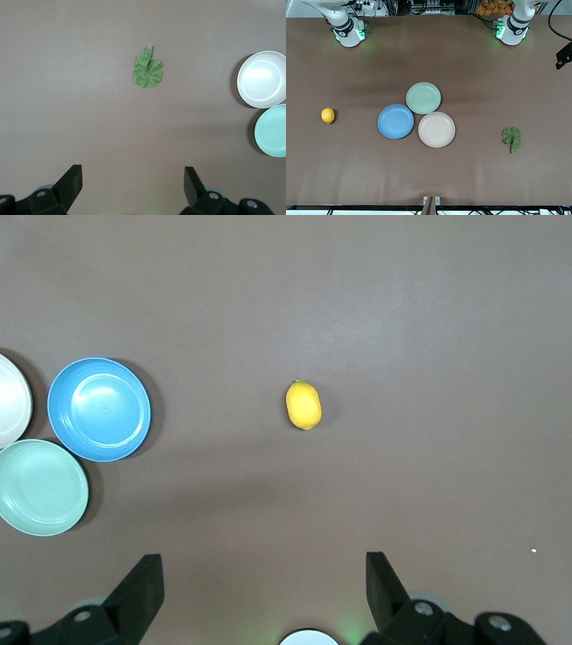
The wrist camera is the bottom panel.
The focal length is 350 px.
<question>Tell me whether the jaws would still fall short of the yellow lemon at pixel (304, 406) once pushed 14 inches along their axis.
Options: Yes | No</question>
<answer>Yes</answer>
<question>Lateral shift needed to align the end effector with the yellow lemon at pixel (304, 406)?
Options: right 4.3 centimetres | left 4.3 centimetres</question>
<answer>right 4.3 centimetres</answer>
